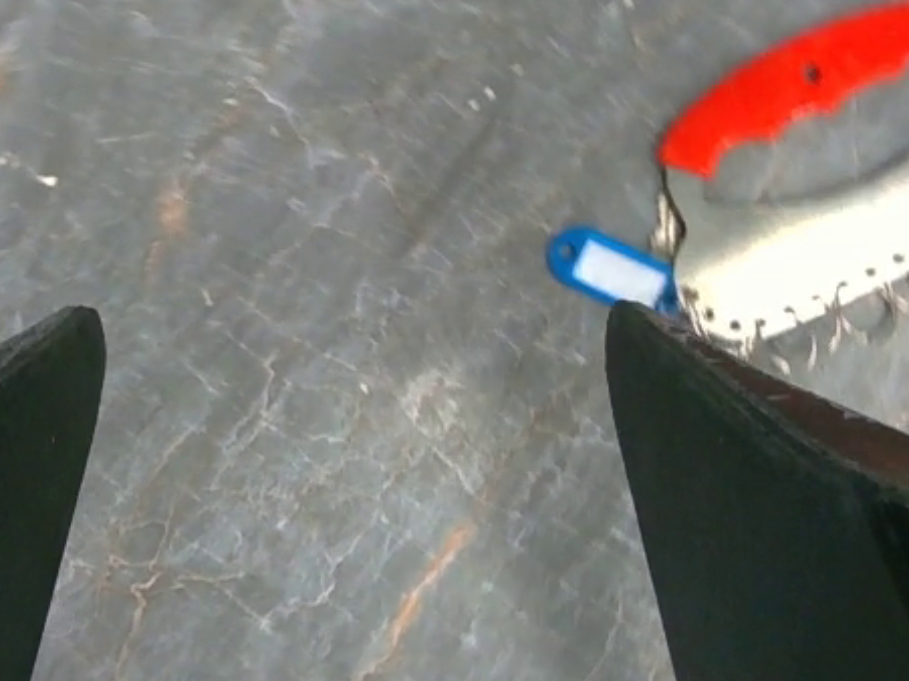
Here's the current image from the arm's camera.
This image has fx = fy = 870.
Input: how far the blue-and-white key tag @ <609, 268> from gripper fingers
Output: 19.1 centimeters from the fingertips.
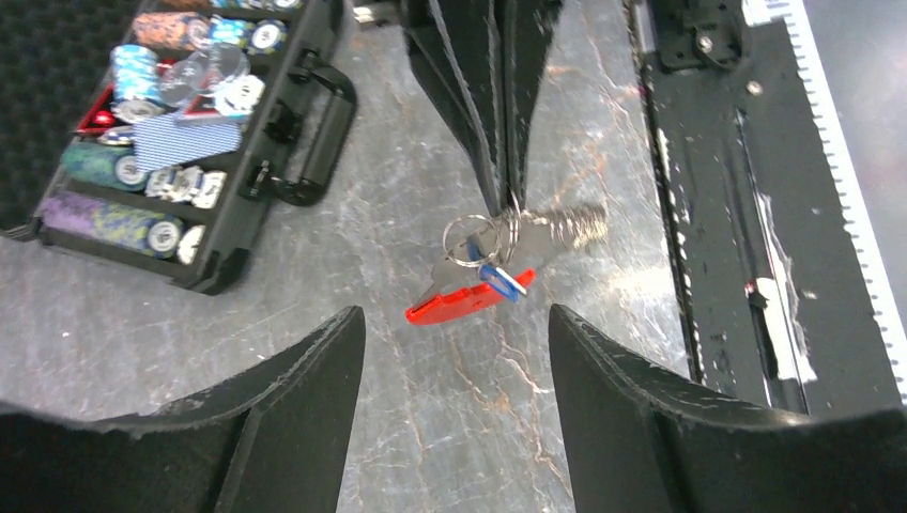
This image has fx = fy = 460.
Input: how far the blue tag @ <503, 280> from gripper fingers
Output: 4.7 centimeters from the fingertips.
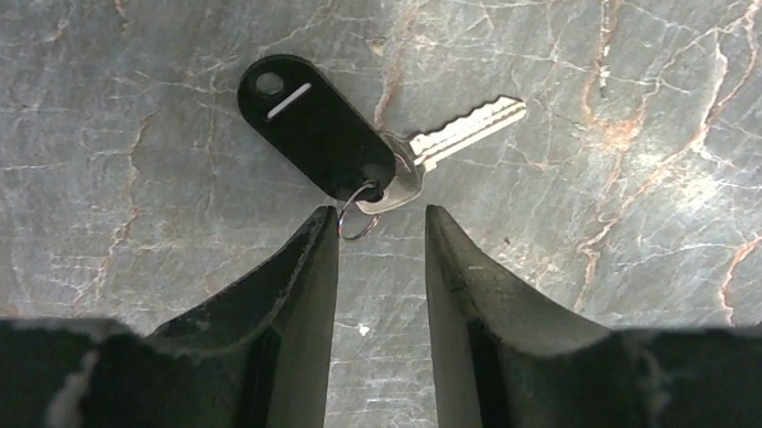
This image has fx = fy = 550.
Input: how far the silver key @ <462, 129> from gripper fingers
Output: 3.2 centimeters from the fingertips.
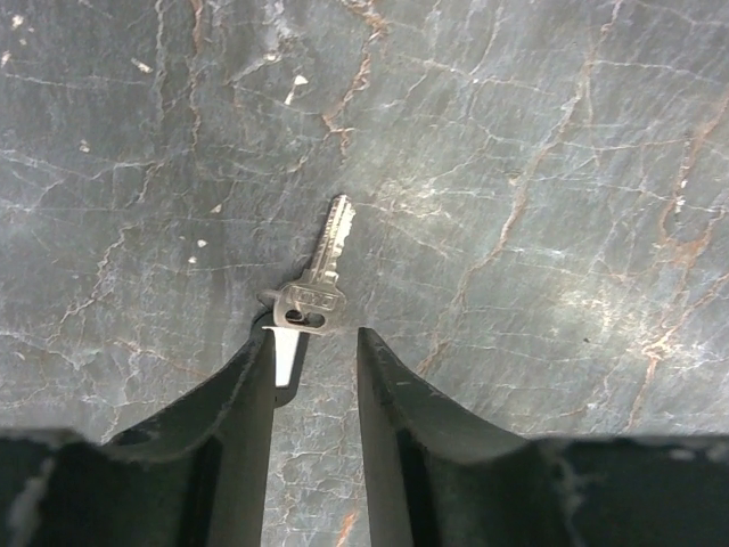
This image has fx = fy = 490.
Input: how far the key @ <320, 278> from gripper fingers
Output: 2.8 centimeters from the fingertips.
